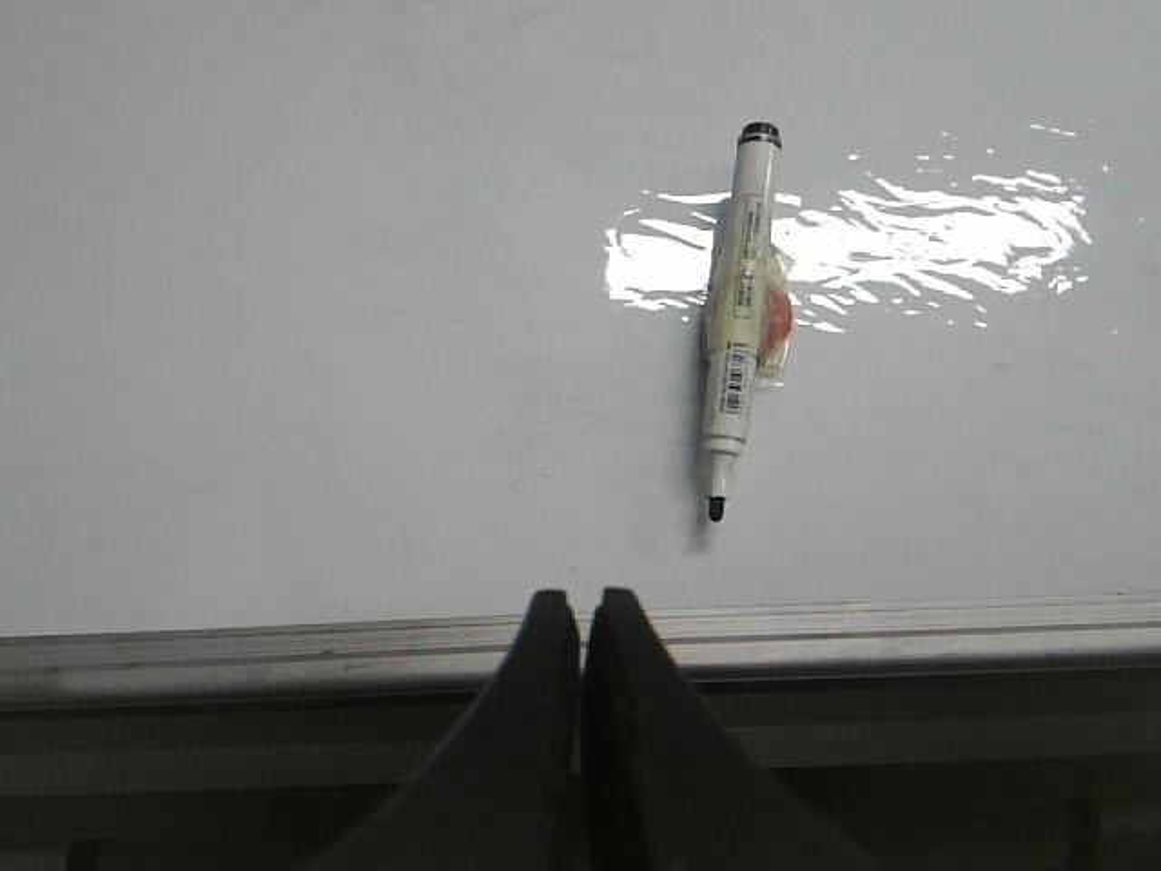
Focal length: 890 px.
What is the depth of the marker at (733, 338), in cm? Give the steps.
Real span ≈ 13.4 cm
Endpoints: (716, 519), (755, 124)
Span in the image = √((755 - 716)² + (519 - 124)²) = 397 px
Distance = focal length · real span / span in the image = 890 · 13.4 / 397 = 30.0 cm
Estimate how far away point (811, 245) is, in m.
0.326
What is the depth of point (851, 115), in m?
0.343
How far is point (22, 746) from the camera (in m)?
0.271
